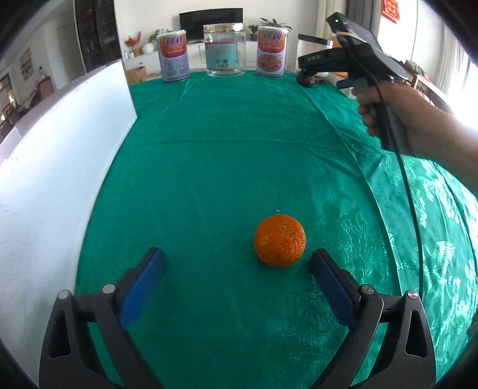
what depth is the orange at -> 10.0cm
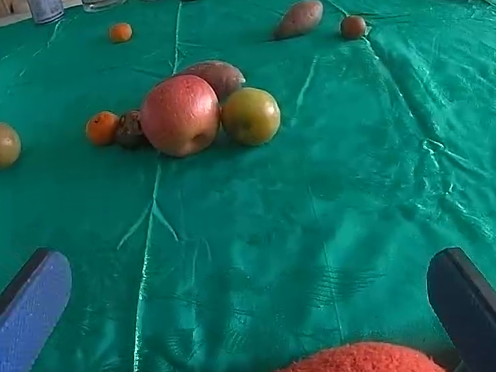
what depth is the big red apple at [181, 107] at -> 33.2cm
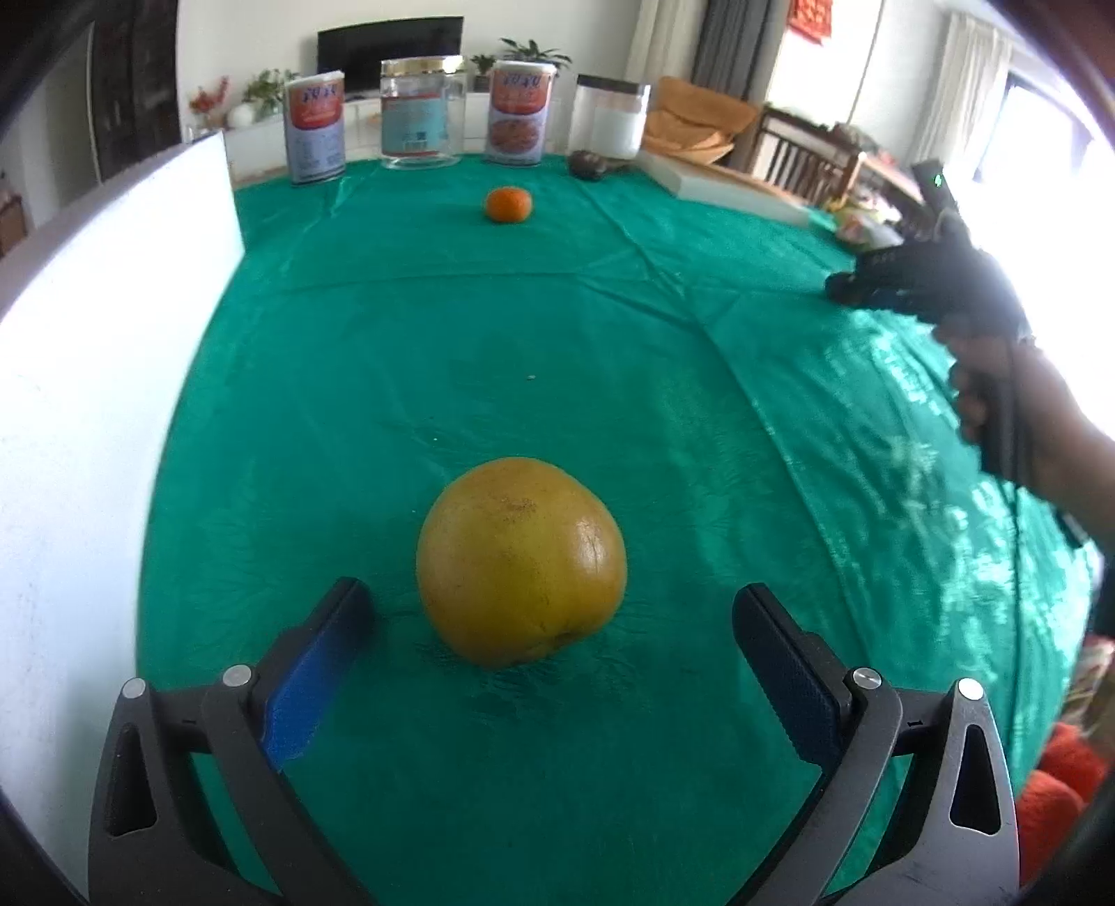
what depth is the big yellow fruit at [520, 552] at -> 8.5cm
